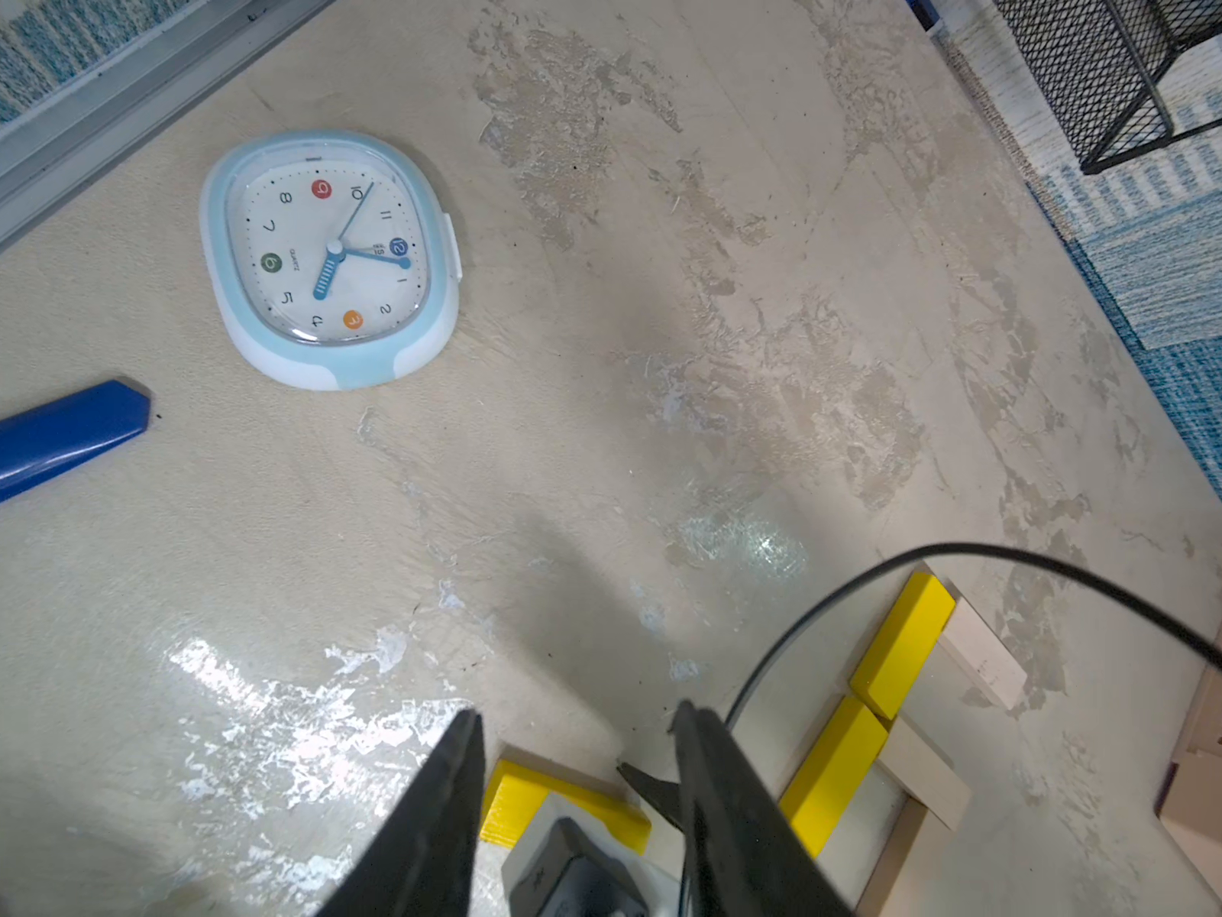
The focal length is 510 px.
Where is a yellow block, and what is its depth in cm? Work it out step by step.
Location: (851, 740)
Edges: (804, 760), (855, 790)
Apparent size = √((855 - 804)² + (790 - 760)²) = 59 px
Real size ≈ 3.6 cm
Distance = focal length · real size / apparent size = 510 · 3.6 / 59 = 31.1 cm
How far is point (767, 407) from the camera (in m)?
0.330
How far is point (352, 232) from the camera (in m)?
0.226
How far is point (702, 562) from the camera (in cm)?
30.9
